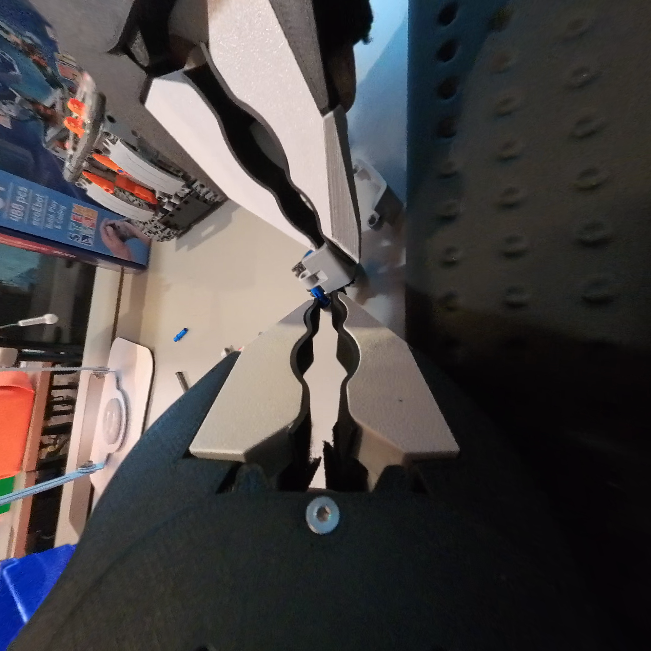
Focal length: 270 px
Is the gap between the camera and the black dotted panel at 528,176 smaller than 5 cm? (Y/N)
N

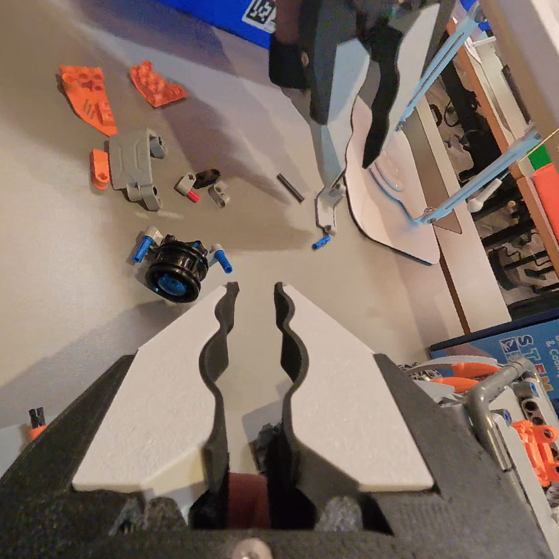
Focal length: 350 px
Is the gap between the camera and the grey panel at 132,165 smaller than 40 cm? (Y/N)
Y

